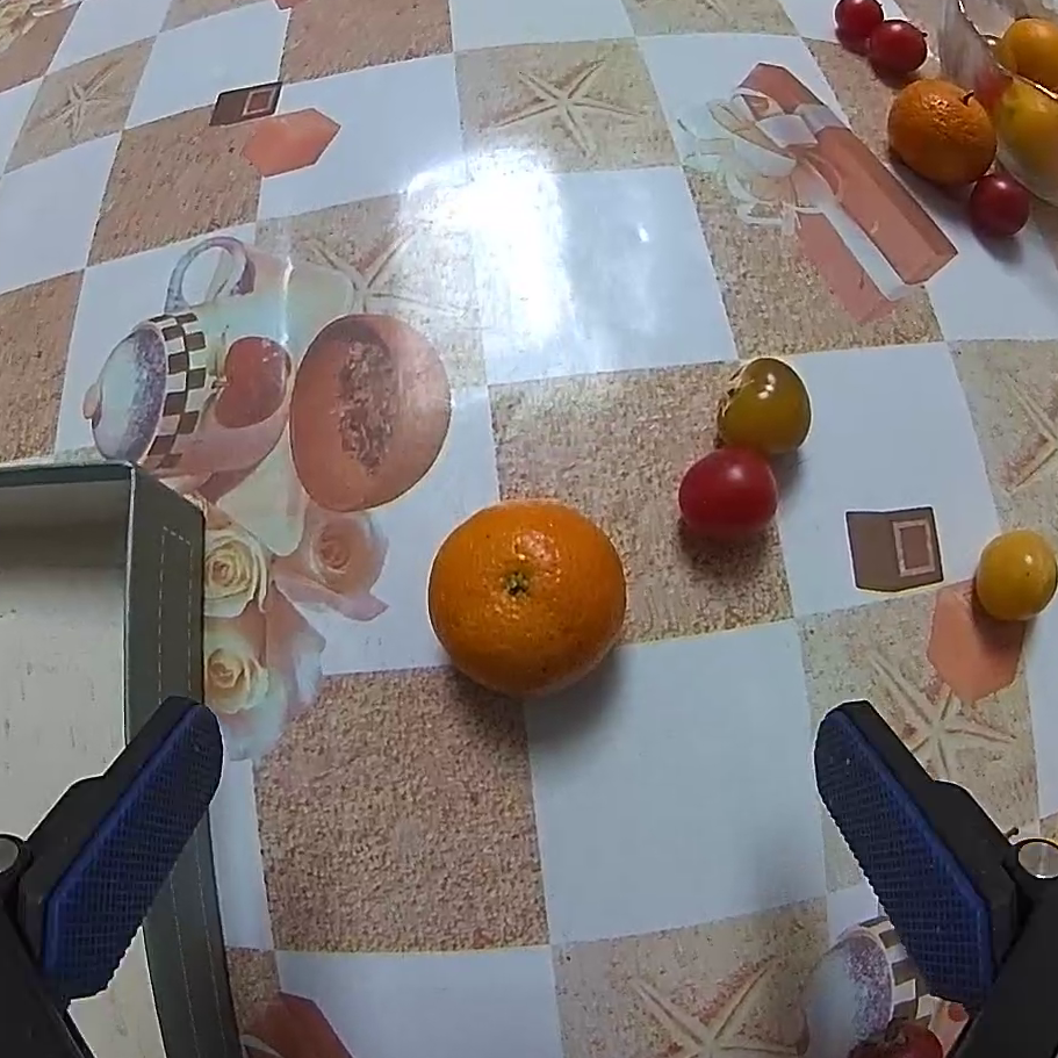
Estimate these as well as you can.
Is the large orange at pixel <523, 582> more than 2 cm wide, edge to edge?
yes

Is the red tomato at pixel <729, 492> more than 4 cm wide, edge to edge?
no

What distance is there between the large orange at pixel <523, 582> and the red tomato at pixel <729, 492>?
5.0 cm

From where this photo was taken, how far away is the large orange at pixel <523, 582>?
12.7 cm

